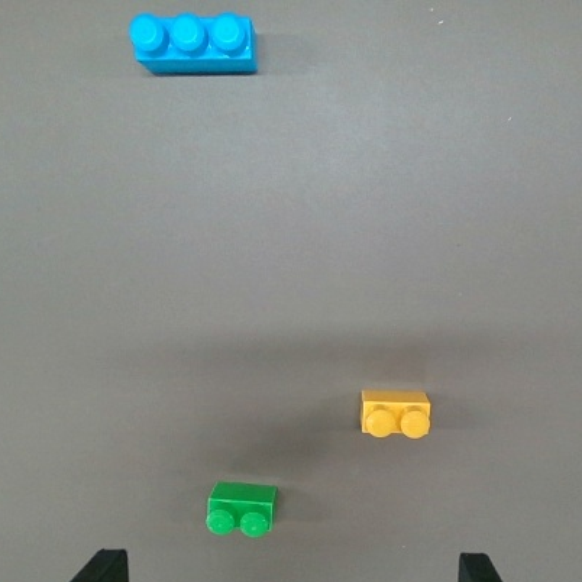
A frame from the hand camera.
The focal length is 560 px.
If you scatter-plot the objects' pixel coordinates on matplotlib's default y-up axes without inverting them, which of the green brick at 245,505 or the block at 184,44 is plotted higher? the green brick
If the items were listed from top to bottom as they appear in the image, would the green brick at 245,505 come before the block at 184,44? no
